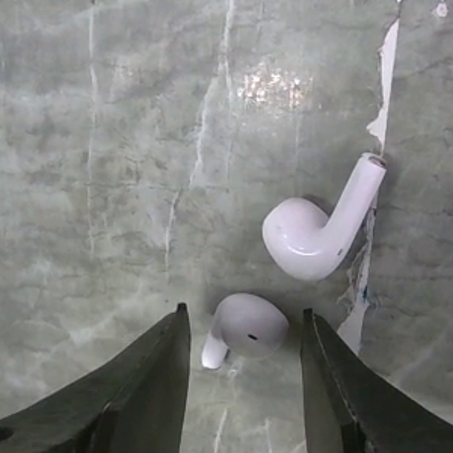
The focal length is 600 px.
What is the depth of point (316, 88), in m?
0.121
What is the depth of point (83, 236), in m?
0.163
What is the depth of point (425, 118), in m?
0.117
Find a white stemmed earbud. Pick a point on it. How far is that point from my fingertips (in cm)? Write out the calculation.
Where the fingertips would meet: at (243, 326), depth ≈ 14.9 cm
White stemmed earbud: at (248, 326), depth ≈ 14.7 cm
Ahead = object depth - fingertip depth = 14.7 - 14.9 = -0.2 cm
Right of the fingertips ≈ 0.1 cm
Down from the fingertips ≈ 0.0 cm
Straight-line distance = √(ahead² + right² + down²) = √((-0.2)² + 0.1² + 0.0²) = 0.2 cm
